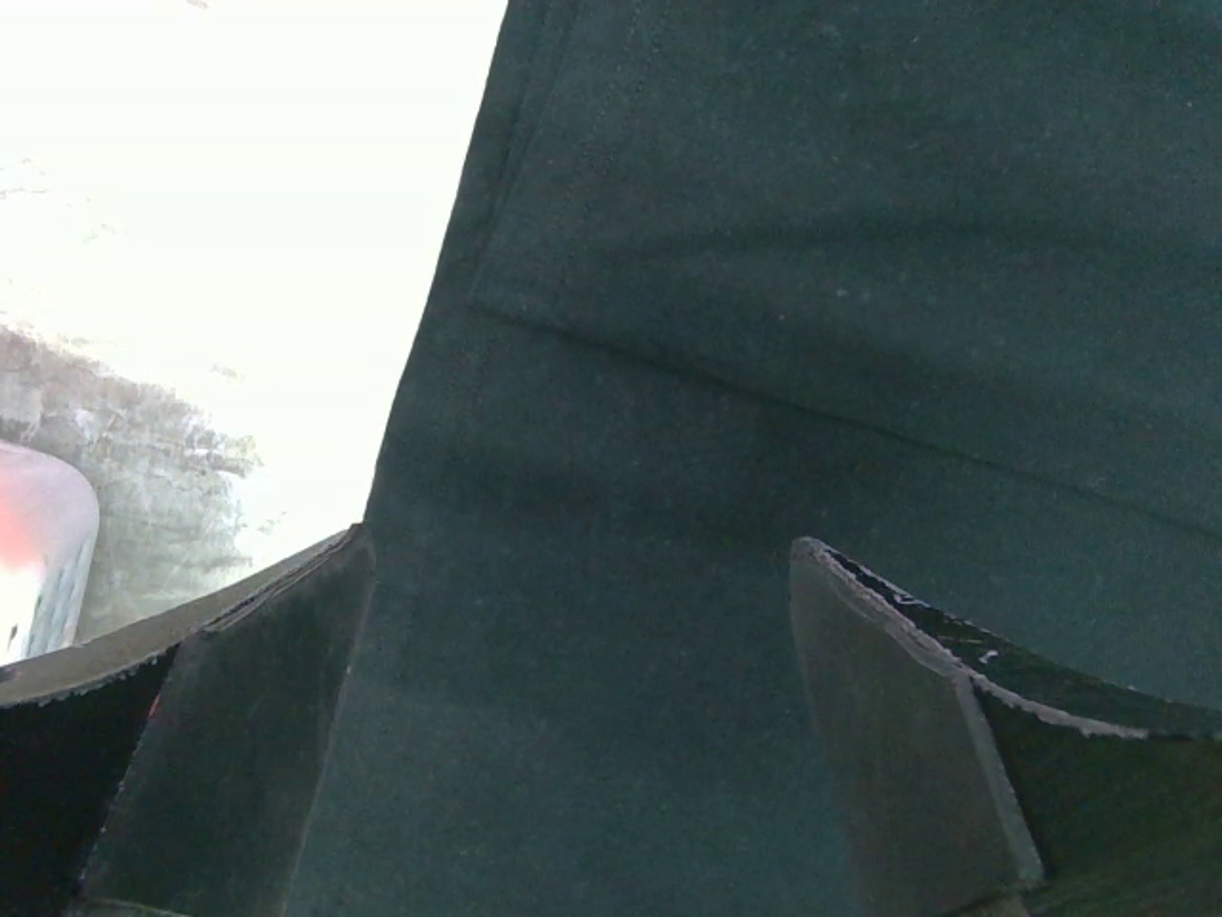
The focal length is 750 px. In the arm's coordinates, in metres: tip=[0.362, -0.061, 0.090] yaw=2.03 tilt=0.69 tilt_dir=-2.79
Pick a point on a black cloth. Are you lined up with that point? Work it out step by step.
Black cloth: at (854, 276)
Where the gripper would land if lowered straight down: (567, 472)
Error right in the image ~ 0.082 m
Error up in the image ~ 0.059 m
Image right, in the arm's axes = (cos(yaw), sin(yaw)) = (cos(2.03), sin(2.03)) = (-0.443, 0.896)
Image up, in the arm's axes = (-sin(yaw), cos(yaw)) = (-0.896, -0.443)
Move = error right * image right + error up * image up = 0.082 * (-0.443, 0.896) + 0.059 * (-0.896, -0.443) = (-0.089, 0.047) m
Goal = tip + move = (0.362, -0.061) + (-0.089, 0.047) = (0.273, -0.014) m
Length of the move = sqrt((-0.089)**2 + 0.047**2) = 0.101 m
Lined up (within 0.02 m)? 0.101 >= 0.02, so no
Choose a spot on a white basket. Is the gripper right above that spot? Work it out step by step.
White basket: at (48, 505)
Where the gripper would land if lowered straight down: (567, 472)
Error right in the image ~ -0.134 m
Error up in the image ~ -0.003 m
Image right, in the arm's axes = (cos(yaw), sin(yaw)) = (cos(2.03), sin(2.03)) = (-0.443, 0.896)
Image up, in the arm's axes = (-sin(yaw), cos(yaw)) = (-0.896, -0.443)
Move = error right * image right + error up * image up = -0.134 * (-0.443, 0.896) + (-0.003) * (-0.896, -0.443) = (0.062, -0.119) m
Goal = tip + move = (0.362, -0.061) + (0.062, -0.119) = (0.424, -0.180) m
Length of the move = sqrt(0.062**2 + (-0.119)**2) = 0.134 m
Lined up (within 0.02 m)? 0.134 >= 0.02, so no
